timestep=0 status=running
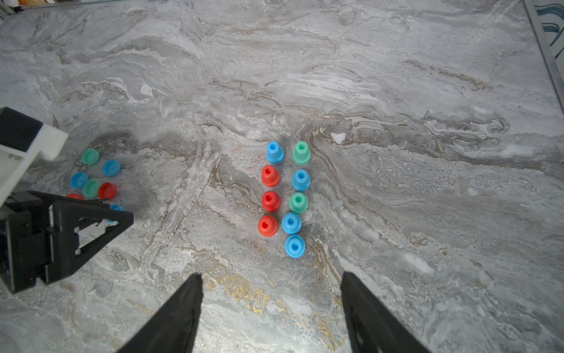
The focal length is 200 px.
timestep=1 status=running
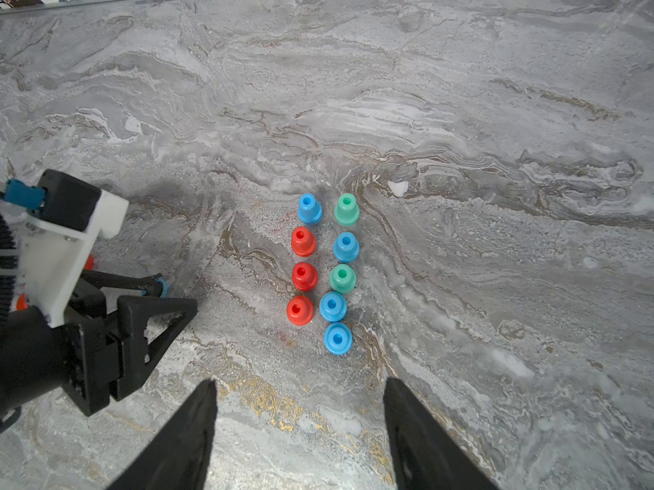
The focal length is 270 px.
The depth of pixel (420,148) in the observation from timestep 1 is 12 in.
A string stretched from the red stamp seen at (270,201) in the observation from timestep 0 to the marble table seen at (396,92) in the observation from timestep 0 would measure 10 in.
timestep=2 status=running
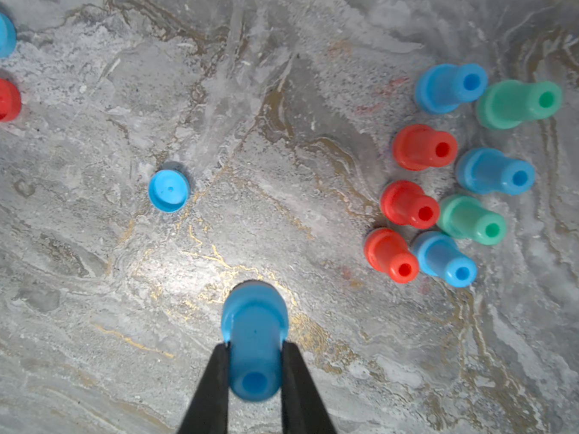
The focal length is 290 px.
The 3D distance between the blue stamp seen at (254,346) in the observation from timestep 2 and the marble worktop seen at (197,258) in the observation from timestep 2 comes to 5 in.
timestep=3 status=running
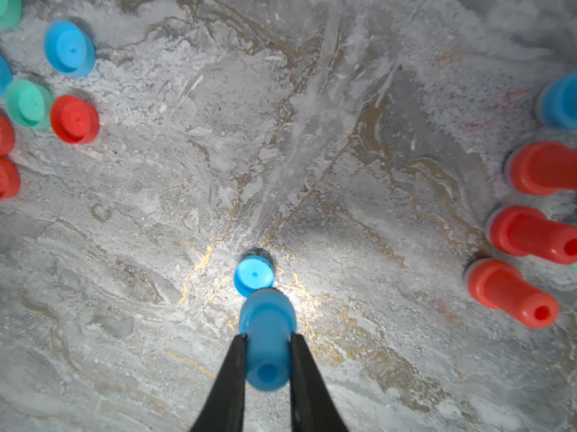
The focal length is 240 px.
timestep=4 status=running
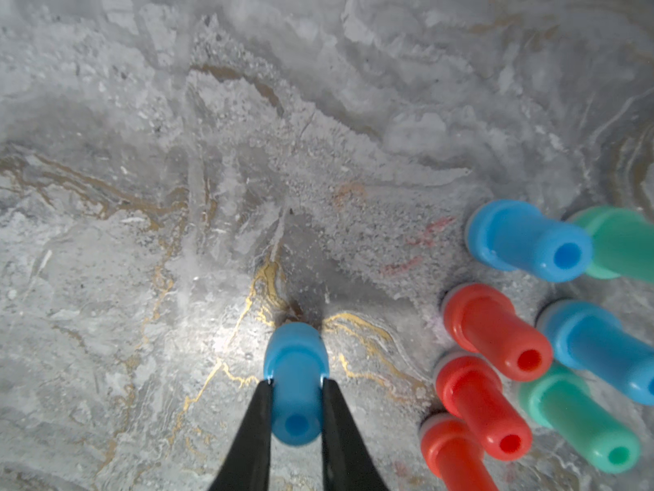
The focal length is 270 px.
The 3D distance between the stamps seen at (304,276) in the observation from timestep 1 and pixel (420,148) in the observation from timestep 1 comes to 7 in.
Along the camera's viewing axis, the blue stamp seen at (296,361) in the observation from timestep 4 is 4 in out.
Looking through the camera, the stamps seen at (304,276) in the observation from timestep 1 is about 10 in away.
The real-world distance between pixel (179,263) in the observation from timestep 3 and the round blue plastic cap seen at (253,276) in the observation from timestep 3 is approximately 2 in.
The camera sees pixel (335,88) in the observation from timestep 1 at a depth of 14 in.
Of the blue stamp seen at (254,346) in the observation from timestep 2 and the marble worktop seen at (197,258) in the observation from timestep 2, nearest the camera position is the blue stamp.
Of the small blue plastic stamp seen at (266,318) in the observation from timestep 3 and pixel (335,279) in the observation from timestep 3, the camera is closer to the small blue plastic stamp seen at (266,318) in the observation from timestep 3.
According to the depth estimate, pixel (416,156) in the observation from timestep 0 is 11 in from the camera.
